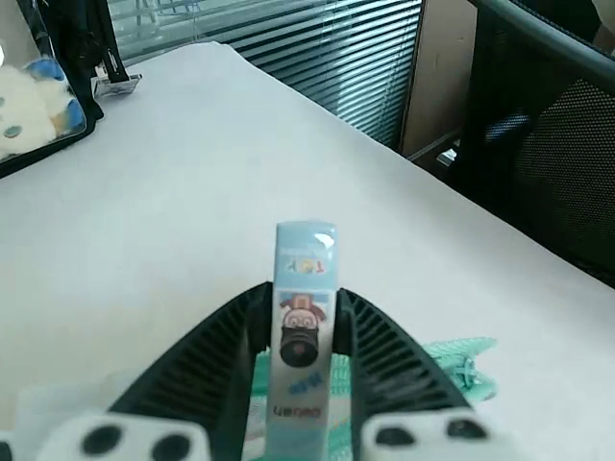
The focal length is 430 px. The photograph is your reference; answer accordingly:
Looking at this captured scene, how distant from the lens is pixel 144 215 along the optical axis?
1.483 feet

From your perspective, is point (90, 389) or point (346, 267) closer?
point (90, 389)

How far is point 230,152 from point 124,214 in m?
0.15

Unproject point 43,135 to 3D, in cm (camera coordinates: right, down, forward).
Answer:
(-29.5, -10.2, 46.6)

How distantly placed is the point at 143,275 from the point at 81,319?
0.06m

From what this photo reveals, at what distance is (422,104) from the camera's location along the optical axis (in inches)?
47.01

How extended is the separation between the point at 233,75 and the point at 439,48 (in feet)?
2.18

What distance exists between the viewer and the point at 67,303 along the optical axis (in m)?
0.38

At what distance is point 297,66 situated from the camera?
960mm

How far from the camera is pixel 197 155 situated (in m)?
0.52

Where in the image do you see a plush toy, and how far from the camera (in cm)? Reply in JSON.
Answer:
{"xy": [29, 107], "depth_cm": 44.9}

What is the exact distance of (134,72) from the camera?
63.9 centimetres

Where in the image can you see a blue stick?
(305, 257)

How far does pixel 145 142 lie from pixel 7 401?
1.048 feet

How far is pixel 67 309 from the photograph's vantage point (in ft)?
1.22

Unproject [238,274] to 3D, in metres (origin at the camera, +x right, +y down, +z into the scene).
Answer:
(-0.076, 0.041, 0.411)

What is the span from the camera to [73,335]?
35.5cm

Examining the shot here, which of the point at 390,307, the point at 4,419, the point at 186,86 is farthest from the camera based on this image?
the point at 186,86

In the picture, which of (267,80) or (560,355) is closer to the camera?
(560,355)
